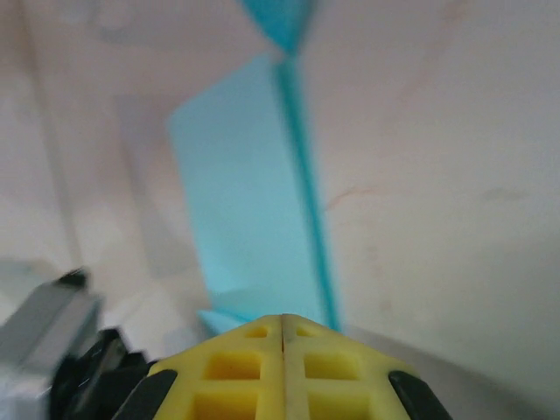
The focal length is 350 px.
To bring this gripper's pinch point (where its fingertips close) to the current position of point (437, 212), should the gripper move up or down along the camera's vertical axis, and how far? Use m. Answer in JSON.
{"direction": "up", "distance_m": 0.033}

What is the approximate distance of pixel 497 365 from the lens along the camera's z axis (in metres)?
0.078

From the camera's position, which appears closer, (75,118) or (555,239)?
(555,239)

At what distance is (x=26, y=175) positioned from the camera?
630mm

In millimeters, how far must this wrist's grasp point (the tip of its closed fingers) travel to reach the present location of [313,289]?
33

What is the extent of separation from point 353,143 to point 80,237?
0.643 metres

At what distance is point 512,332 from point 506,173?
1.37 inches

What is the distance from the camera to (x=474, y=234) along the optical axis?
7.7 cm

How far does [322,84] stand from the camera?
103 millimetres

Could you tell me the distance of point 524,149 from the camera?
66mm

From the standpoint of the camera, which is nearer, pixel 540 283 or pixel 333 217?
pixel 540 283

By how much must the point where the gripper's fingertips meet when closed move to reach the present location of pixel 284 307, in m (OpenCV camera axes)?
(0.001, 0.007, 0.048)

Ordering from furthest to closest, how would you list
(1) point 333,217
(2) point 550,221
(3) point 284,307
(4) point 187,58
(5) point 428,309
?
1. (4) point 187,58
2. (3) point 284,307
3. (1) point 333,217
4. (5) point 428,309
5. (2) point 550,221

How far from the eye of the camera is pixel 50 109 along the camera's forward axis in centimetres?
59.8

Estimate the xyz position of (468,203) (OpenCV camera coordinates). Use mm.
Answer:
(43, -1, 76)

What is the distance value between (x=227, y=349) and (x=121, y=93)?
0.246 meters

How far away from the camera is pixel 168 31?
17.8cm

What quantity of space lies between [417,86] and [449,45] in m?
0.010

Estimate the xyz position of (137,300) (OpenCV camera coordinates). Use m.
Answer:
(-0.144, 0.093, 0.351)

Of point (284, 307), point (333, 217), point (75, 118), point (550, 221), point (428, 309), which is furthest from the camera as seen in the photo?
point (75, 118)

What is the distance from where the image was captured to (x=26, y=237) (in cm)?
62.3

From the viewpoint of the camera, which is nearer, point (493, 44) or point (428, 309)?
point (493, 44)

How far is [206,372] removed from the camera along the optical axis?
6.7 centimetres

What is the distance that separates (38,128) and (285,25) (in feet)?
2.339

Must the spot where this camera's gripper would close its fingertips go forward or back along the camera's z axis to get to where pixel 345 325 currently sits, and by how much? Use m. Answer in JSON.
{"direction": "forward", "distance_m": 0.021}

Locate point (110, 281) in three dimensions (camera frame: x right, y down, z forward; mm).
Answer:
(-224, 95, 456)

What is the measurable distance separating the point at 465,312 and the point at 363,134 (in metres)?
0.052
